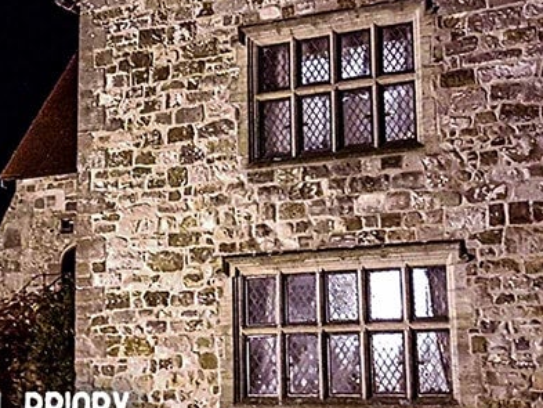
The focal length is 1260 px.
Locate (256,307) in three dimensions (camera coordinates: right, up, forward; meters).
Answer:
(-0.19, -1.33, 16.37)

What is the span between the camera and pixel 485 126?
48.7 ft

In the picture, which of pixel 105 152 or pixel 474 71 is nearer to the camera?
pixel 474 71

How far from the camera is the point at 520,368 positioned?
14.3m

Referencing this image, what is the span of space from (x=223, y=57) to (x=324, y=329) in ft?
12.8

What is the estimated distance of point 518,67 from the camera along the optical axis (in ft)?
48.2

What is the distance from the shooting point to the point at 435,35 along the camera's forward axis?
1529 centimetres

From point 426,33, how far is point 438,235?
8.15ft

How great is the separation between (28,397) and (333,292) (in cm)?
504

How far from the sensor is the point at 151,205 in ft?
56.5

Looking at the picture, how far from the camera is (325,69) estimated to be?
638 inches

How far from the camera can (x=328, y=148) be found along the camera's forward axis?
52.5 ft

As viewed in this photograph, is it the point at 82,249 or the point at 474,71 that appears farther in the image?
the point at 82,249

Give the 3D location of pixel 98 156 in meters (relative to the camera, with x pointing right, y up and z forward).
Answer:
(-2.43, 0.67, 17.81)

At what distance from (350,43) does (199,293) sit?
3.82m

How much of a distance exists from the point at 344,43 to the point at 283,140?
149 centimetres

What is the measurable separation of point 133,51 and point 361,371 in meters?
5.64

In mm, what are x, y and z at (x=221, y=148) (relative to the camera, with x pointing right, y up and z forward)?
(-658, 735, 16689)

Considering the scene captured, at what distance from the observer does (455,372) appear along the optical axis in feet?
48.5

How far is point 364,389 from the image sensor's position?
1531 cm

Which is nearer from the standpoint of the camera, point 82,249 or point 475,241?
point 475,241
